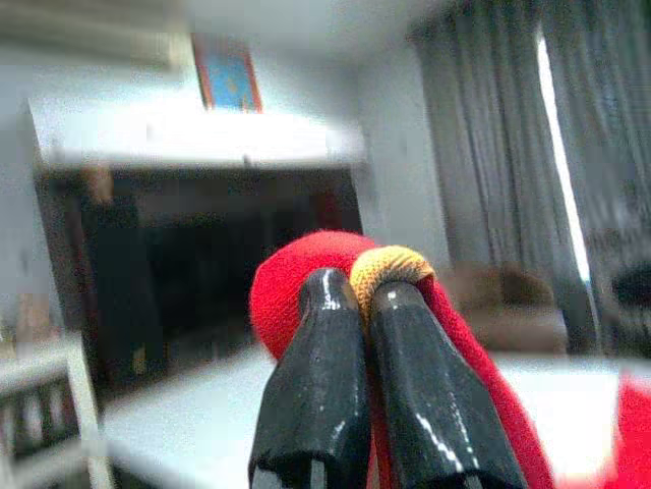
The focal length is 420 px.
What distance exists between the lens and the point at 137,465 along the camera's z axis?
2.735ft

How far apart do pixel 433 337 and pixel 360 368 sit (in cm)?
1.4

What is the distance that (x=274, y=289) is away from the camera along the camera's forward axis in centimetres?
11.3

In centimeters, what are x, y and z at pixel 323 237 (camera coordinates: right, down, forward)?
(-0.1, -0.2, 11.2)

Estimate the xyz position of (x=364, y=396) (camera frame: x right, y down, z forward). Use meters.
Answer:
(0.005, 0.023, 0.063)

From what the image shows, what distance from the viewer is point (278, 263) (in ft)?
0.372

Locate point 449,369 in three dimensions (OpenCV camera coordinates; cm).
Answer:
(1.9, 2.0, 6.5)

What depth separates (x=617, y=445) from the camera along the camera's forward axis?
0.584m

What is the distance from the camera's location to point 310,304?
0.084m

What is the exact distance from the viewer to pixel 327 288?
0.285 feet

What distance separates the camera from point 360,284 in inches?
3.63

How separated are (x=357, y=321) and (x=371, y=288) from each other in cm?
1.4

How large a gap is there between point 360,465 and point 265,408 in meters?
0.017

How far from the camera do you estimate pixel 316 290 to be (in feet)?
0.285

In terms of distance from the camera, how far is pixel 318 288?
87mm
